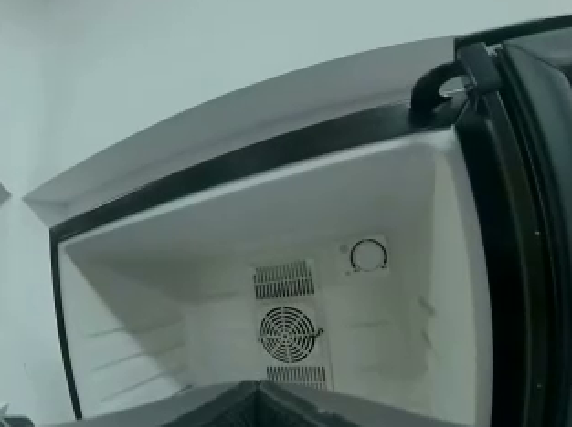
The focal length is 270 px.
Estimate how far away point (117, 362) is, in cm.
30.9
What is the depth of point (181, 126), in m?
0.520
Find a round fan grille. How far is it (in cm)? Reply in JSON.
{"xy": [289, 333], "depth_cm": 36.7}
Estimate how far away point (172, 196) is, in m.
0.197
